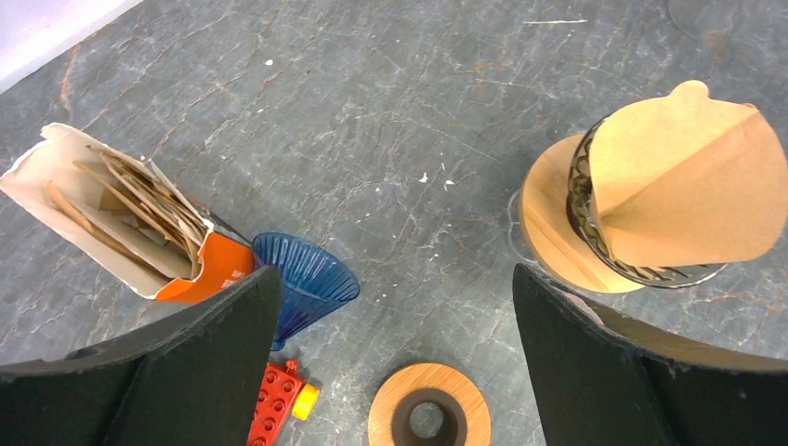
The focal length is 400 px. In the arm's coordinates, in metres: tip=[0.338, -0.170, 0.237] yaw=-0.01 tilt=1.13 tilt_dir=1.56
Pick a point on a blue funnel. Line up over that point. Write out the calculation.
Blue funnel: at (321, 285)
Where the gripper would land: (400, 305)
Gap right in the picture ≈ -0.070 m
Gap up in the picture ≈ 0.018 m
Picture right, in the arm's axes = (cos(yaw), sin(yaw)) = (cos(-0.01), sin(-0.01)) = (1.000, -0.010)
Picture up, in the arm's axes = (-sin(yaw), cos(yaw)) = (0.010, 1.000)
Move = gap right × picture right + gap up × picture up = -0.070 × (1.000, -0.010) + 0.018 × (0.010, 1.000) = (-0.070, 0.019) m
Goal = tip + move = (0.338, -0.170) + (-0.070, 0.019) = (0.268, -0.151) m
Length of the move = √((-0.070)² + 0.019²) = 0.073 m
Lined up already (within 0.02 m)? 0.073 ≥ 0.02, so no
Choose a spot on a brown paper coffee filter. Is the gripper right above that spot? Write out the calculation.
Brown paper coffee filter: at (690, 166)
Where the gripper would land: (400, 305)
Gap right in the picture ≈ 0.182 m
Gap up in the picture ≈ 0.075 m
Picture right, in the arm's axes = (cos(yaw), sin(yaw)) = (cos(-0.01), sin(-0.01)) = (1.000, -0.010)
Picture up, in the arm's axes = (-sin(yaw), cos(yaw)) = (0.010, 1.000)
Move = gap right × picture right + gap up × picture up = 0.182 × (1.000, -0.010) + 0.075 × (0.010, 1.000) = (0.183, 0.073) m
Goal = tip + move = (0.338, -0.170) + (0.183, 0.073) = (0.521, -0.097) m
Length of the move = √(0.183² + 0.073²) = 0.197 m
Lined up (within 0.02 m)? 0.197 ≥ 0.02, so no
